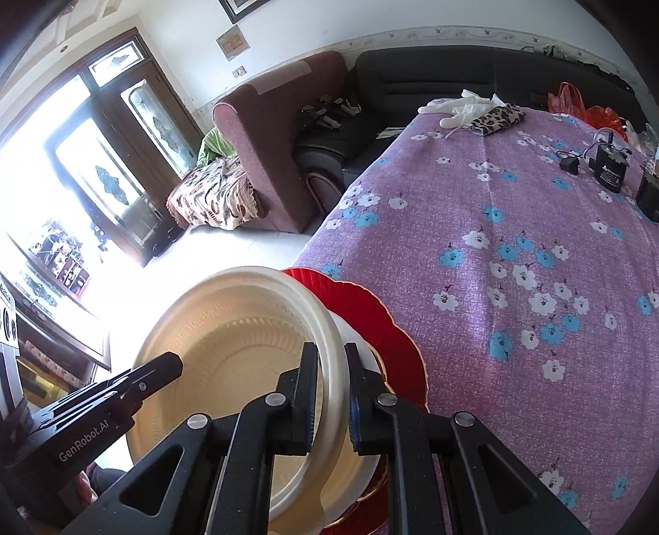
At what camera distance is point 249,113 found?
89.4cm

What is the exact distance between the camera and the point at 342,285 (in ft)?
0.553

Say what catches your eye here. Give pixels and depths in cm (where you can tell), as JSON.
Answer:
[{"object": "black charger", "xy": [610, 167]}, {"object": "red plate", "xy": [371, 313], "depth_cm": 15.4}, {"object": "leopard-print pouch", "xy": [498, 119], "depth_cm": 29.6}]

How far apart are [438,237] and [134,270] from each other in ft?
10.331

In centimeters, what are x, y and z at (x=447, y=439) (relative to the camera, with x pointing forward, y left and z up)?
(6.0, -3.7, -4.8)

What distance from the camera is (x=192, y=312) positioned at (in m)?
0.152

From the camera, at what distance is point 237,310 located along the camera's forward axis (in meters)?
0.153

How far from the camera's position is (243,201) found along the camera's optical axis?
4.544ft

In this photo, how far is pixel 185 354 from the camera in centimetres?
15.3

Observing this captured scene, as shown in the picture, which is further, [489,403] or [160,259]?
[160,259]

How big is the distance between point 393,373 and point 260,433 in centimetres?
9.0

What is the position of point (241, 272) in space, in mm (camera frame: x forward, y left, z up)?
(141, 49, 7)

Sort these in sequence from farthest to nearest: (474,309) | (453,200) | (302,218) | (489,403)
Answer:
(302,218) > (453,200) > (474,309) > (489,403)

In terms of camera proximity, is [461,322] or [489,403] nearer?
[489,403]

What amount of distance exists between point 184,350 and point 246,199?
4.508ft

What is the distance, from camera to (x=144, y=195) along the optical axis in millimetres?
2159

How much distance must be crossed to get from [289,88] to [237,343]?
51.81 inches

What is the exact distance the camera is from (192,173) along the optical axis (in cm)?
215.1
